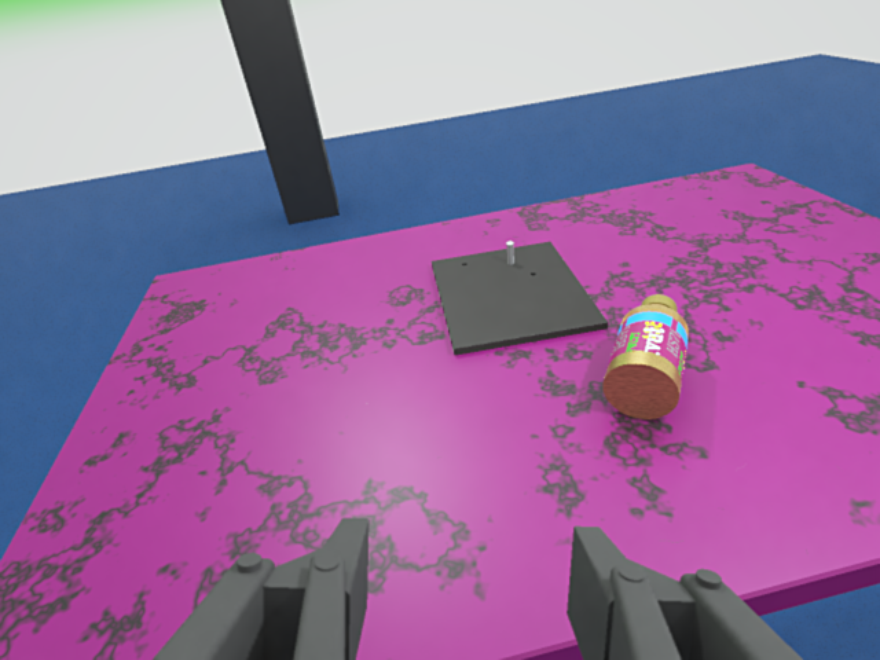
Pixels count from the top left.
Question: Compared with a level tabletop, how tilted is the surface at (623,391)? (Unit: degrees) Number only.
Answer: 90

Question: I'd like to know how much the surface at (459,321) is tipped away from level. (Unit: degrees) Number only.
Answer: 0

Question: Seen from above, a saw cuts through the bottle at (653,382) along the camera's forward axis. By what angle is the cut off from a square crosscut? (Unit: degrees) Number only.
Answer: 65

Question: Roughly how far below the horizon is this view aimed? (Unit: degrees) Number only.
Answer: 35

